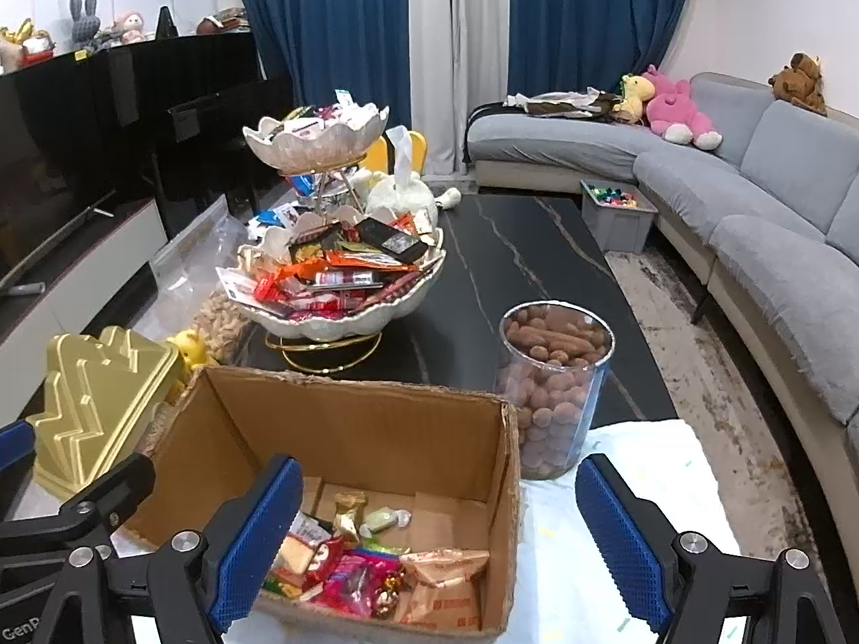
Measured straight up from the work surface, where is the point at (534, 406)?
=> About 9.3 centimeters.
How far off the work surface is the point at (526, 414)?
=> About 8.2 centimeters.
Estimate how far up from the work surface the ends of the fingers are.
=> About 23.3 centimeters.
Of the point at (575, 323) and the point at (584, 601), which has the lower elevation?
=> The point at (584, 601).
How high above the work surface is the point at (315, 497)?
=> About 1.5 centimeters.
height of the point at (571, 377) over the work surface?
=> About 13.1 centimeters.
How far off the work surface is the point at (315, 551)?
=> About 2.9 centimeters.
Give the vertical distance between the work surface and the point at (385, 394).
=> About 14.8 centimeters.
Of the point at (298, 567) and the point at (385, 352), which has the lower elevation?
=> The point at (385, 352).
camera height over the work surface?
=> About 34.4 centimeters.
